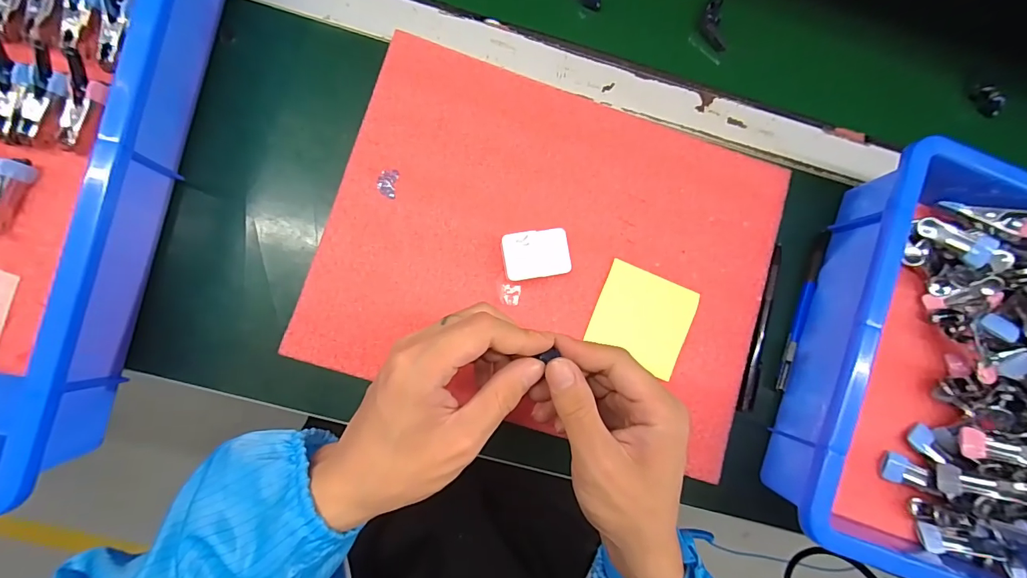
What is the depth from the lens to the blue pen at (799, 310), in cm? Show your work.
Opposite edges: (825, 230), (777, 391)
Real size across the view ≈ 14.1 cm
Size in the image = sqrt((825 - 777)^2 + (391 - 230)^2) = 168 px
Focal length ≈ 440 px
Depth = focal length * real size / size in the image = 440 * 14.1 / 168 = 36.9 cm
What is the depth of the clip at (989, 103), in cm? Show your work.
Opposite edges: (973, 87), (1000, 113)
Real size across the view ≈ 3.4 cm
Size in the image = sqrt((1000 - 973)^2 + (113 - 87)^2) = 37 px
Depth = focal length * real size / size in the image = 440 * 3.4 / 37 = 40.4 cm
